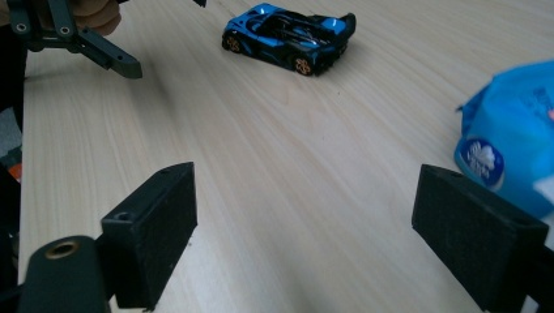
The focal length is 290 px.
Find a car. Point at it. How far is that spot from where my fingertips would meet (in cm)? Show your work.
Where the fingertips would meet: at (299, 173), depth ≈ 11.2 cm
Car: at (297, 42), depth ≈ 27.1 cm
Forward = object depth - fingertip depth = 27.1 - 11.2 = 15.9 cm
Right of the fingertips ≈ 1.1 cm
Down from the fingertips ≈ -11.6 cm
Total distance = sqrt(forward^2 + right^2 + down^2) = sqrt(15.9^2 + 1.1^2 + (-11.6)^2) = 19.7 cm
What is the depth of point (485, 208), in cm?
6.8
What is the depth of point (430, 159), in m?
0.21
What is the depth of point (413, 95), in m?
0.25
